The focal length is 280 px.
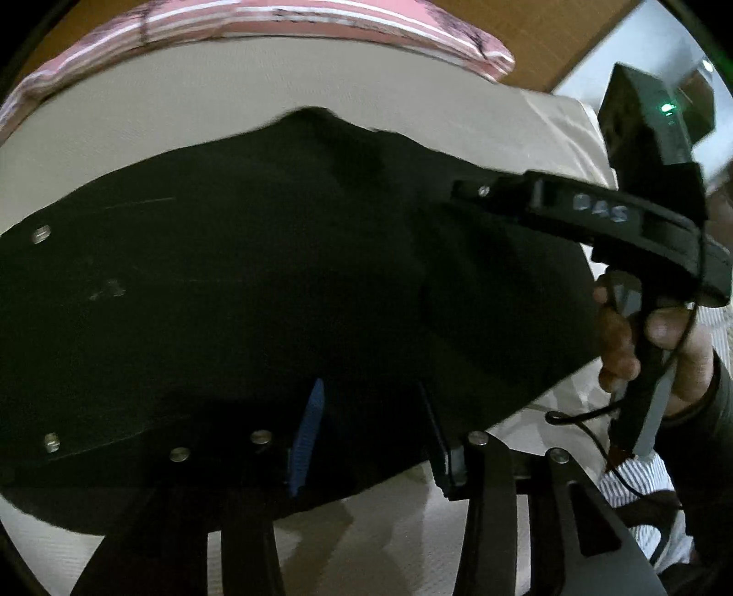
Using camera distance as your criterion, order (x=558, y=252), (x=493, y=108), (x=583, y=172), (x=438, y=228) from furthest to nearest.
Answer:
(x=583, y=172) → (x=493, y=108) → (x=558, y=252) → (x=438, y=228)

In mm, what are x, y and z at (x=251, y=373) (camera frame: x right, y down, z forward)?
(-58, 33, 131)

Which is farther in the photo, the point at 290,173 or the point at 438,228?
the point at 438,228

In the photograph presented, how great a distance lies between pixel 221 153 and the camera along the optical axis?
0.157m

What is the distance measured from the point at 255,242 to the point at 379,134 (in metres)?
0.151

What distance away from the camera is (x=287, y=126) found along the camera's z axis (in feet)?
0.584

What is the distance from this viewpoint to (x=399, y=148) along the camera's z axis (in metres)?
0.219

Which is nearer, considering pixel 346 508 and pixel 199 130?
pixel 346 508

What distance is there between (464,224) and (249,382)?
187mm

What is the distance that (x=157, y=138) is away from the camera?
0.515ft

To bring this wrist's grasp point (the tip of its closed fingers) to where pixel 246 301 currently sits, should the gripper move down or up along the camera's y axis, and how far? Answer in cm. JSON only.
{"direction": "up", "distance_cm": 3.9}

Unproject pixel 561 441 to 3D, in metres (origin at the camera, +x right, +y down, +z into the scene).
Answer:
(0.166, 0.113, 0.179)

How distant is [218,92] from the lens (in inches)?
7.48

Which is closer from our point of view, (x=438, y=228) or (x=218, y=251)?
(x=218, y=251)

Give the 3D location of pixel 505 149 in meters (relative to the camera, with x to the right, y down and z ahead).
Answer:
(0.189, -0.219, 0.310)

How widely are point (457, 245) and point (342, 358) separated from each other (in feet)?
0.391

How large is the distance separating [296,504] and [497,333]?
0.169m

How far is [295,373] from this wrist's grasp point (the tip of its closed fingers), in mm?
37

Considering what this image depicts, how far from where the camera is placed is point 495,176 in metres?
0.269

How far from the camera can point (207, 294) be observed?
13.5 cm

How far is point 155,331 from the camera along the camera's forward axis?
0.119 meters

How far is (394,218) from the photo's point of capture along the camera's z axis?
19.0 centimetres

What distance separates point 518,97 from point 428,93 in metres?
0.404

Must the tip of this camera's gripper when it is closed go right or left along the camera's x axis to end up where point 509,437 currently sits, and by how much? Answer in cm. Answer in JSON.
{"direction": "right", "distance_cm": 10.0}

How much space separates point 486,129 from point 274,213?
1.088 feet

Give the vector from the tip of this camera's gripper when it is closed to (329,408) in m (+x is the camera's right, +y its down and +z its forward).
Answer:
(-0.019, 0.017, 0.009)

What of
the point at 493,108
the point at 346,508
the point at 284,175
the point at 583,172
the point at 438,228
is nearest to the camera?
the point at 346,508
